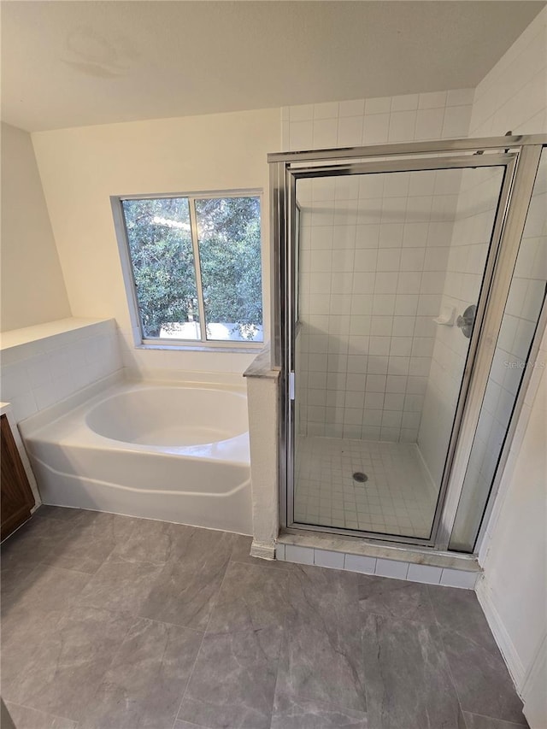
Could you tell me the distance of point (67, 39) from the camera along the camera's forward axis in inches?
52.3

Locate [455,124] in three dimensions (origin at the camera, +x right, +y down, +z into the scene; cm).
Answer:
(109, -144, 180)

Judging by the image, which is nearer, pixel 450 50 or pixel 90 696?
pixel 90 696

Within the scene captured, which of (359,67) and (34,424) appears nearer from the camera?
(359,67)

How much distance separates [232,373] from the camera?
2574mm

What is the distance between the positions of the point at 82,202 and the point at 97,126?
53 cm

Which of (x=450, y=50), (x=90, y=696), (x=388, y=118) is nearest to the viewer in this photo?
(x=90, y=696)

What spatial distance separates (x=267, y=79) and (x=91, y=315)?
219 centimetres

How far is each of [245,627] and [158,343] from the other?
2.18 metres

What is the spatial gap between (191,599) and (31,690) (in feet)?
1.93

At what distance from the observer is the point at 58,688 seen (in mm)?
1099

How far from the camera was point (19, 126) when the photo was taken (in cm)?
215

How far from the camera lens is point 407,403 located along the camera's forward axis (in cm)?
235

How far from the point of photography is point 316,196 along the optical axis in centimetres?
200

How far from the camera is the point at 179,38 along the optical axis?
4.30 feet

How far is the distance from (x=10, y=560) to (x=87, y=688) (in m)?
0.87

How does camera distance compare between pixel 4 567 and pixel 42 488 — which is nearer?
pixel 4 567

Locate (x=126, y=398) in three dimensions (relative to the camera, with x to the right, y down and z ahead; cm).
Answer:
(-123, 29, 252)

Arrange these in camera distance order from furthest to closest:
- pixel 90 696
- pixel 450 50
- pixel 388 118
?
pixel 388 118
pixel 450 50
pixel 90 696

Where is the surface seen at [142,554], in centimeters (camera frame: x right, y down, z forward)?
(-71, 102, 162)

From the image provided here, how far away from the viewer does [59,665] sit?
1164mm

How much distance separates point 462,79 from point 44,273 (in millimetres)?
3092

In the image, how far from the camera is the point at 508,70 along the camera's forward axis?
1.39 meters
